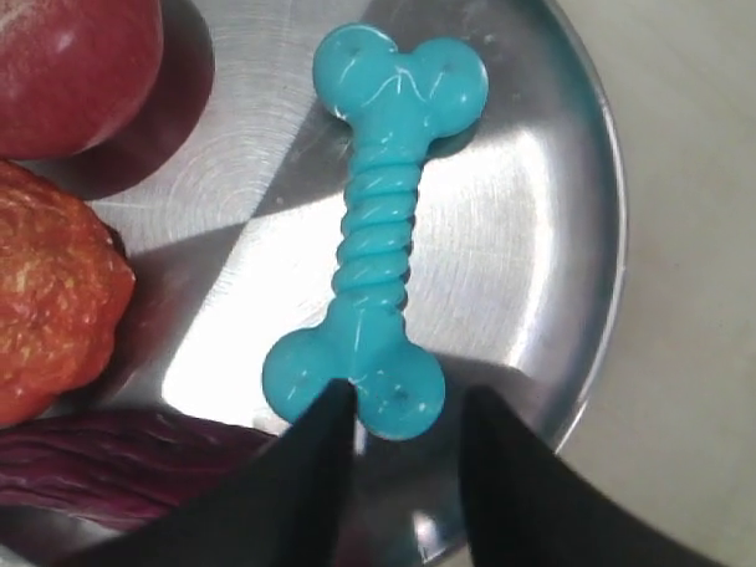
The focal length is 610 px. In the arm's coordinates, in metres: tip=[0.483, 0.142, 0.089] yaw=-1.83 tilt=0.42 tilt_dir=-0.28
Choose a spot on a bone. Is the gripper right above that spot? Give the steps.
Bone: pixel (399, 100)
Where the gripper would land: (395, 395)
Error right in the picture ≈ 0.000 m
Error up in the picture ≈ 0.094 m
Picture right, in the arm's axes = (cos(yaw), sin(yaw)) = (cos(-1.83), sin(-1.83)) = (-0.256, -0.967)
Picture up, in the arm's axes = (-sin(yaw), cos(yaw)) = (0.967, -0.256)
Move = error right * picture right + error up * picture up = 0.000 * (-0.256, -0.967) + 0.094 * (0.967, -0.256) = (0.091, -0.024) m
New position = tip + move = (0.483, 0.142) + (0.091, -0.024) = (0.574, 0.118) m
Length of the move = sqrt(0.091^2 + (-0.024)^2) = 0.094 m
Lined up (within 0.02 m)? 0.094 >= 0.02, so no
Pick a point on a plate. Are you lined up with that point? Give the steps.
Plate: pixel (219, 187)
Where the gripper would land: (395, 395)
Error right in the picture ≈ -0.064 m
Error up in the picture ≈ 0.069 m
Picture right, in the arm's axes = (cos(yaw), sin(yaw)) = (cos(-1.83), sin(-1.83)) = (-0.256, -0.967)
Picture up, in the arm's axes = (-sin(yaw), cos(yaw)) = (0.967, -0.256)
Move = error right * picture right + error up * picture up = -0.064 * (-0.256, -0.967) + 0.069 * (0.967, -0.256) = (0.083, 0.044) m
New position = tip + move = (0.483, 0.142) + (0.083, 0.044) = (0.566, 0.186) m
Length of the move = sqrt(0.083^2 + 0.044^2) = 0.094 m
Lined up (within 0.02 m)? 0.094 >= 0.02, so no
